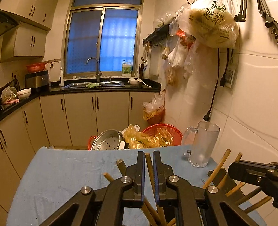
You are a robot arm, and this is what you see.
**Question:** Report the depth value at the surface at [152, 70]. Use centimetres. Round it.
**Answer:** Maybe 156 cm.

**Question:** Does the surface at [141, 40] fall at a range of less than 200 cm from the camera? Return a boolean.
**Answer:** True

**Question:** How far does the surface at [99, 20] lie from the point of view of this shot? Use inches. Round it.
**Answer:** It's roughly 60 in from the lens.

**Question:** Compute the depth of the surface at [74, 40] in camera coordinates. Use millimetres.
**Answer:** 1570 mm from the camera.

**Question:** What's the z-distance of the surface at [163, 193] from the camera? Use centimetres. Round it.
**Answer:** That's 6 cm.

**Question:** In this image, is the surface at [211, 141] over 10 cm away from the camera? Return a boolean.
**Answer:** True

